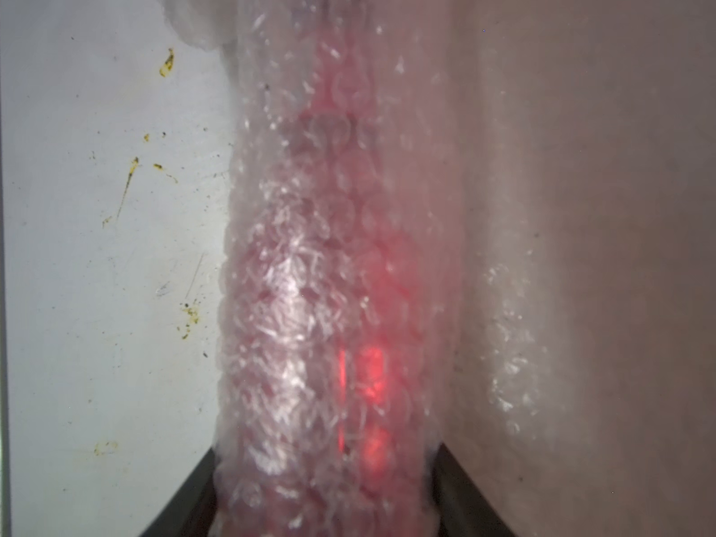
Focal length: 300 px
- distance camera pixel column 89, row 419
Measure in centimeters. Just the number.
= 13.2
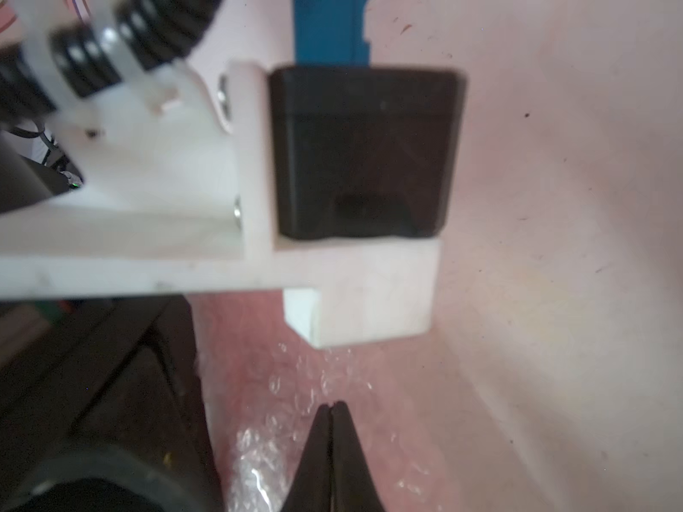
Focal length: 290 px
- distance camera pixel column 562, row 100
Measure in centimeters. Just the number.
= 14.8
